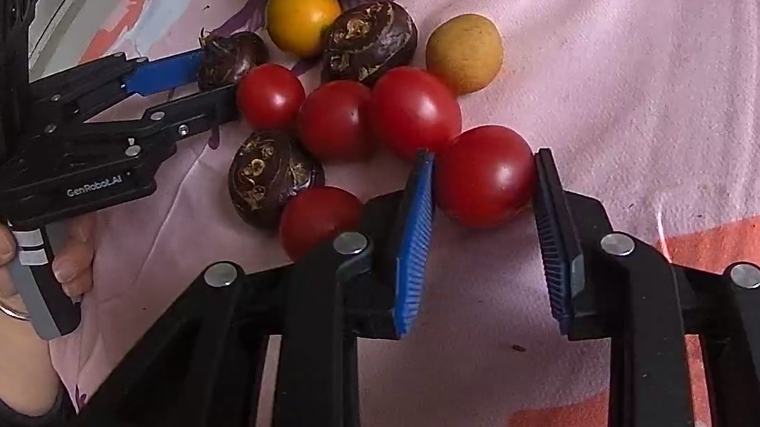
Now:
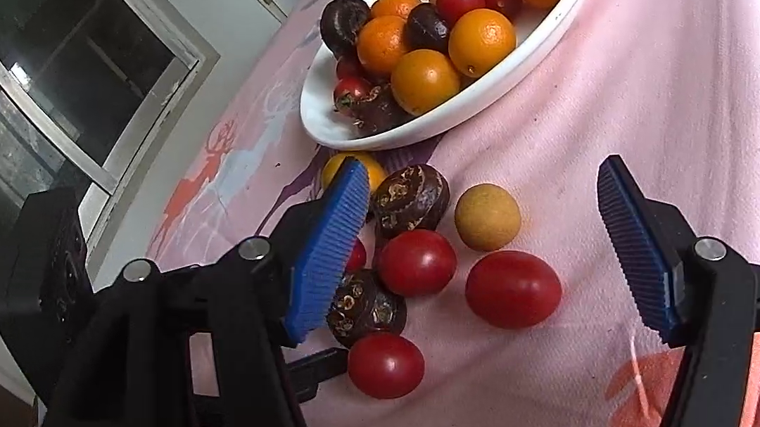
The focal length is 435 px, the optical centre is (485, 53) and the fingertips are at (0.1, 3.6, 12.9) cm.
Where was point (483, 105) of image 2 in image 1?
out of view
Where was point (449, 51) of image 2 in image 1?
out of view
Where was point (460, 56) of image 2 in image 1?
out of view
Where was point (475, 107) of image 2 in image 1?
out of view
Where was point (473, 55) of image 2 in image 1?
out of view
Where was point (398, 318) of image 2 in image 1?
[316, 180]
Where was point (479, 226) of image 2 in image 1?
[458, 60]
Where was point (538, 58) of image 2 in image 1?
out of view
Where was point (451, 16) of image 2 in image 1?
out of view
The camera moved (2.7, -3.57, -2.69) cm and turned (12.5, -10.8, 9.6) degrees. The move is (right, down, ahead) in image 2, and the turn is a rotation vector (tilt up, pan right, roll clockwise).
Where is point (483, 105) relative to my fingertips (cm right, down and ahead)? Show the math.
Match in image 1: out of view, so can't triangulate
Depth ≈ 21.5 cm
Right of the camera = (x - centre x) × depth / focal length = (483 - 485) × 21.5 / 435 = -0.1 cm
Down from the camera = (y - centre y) × depth / focal length = (105 - 53) × 21.5 / 435 = 2.6 cm
From the fingertips = (right, down, depth) - fingertips = (-0.1, 2.6, 21.5) - (0.1, 3.6, 12.9) = (-0.2, -1.0, 8.6) cm
If I closed now, would that point be between the fingertips? no
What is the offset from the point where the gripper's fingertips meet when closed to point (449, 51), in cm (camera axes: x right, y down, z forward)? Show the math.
Match in image 1: out of view, so can't triangulate
Depth ≈ 23.7 cm
Right of the camera = (x - centre x) × depth / focal length = (449 - 485) × 23.7 / 435 = -2.0 cm
Down from the camera = (y - centre y) × depth / focal length = (51 - 53) × 23.7 / 435 = -0.1 cm
From the fingertips = (right, down, depth) - fingertips = (-2.0, -0.1, 23.7) - (0.1, 3.6, 12.9) = (-2.1, -3.7, 10.8) cm
If I closed now, would that point be between the fingertips? no
